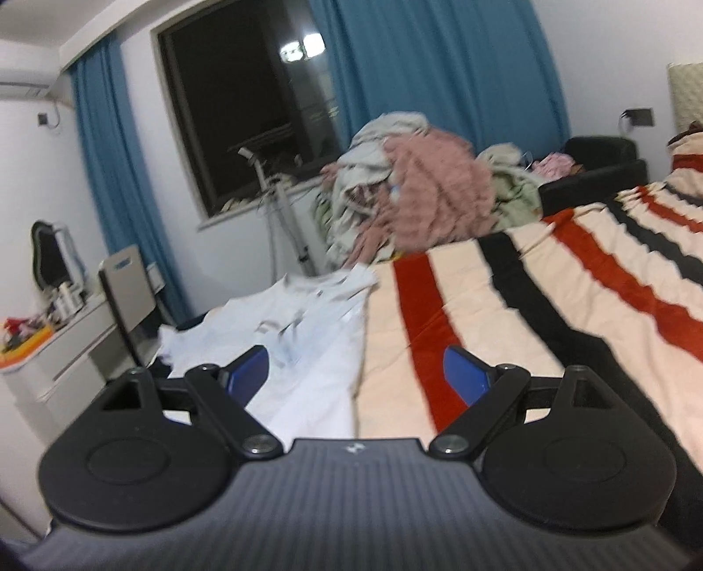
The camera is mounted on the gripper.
estimated depth of the spot at pixel column 351, row 21: 140 centimetres.
depth of the spot at pixel column 377, row 74: 153 centimetres.
the chair at pixel column 128, row 289 range from camera: 122 centimetres.
spatial distance the chair at pixel column 128, row 289 to the spot at pixel column 137, row 206: 71 centimetres.
dist the spot at pixel column 351, row 21 to the spot at pixel column 520, row 27: 104 centimetres.
dist the spot at pixel column 202, row 67 to the spot at pixel column 211, row 243: 115 centimetres.
sensor-to-spot at pixel column 137, row 206 distance: 165 centimetres.
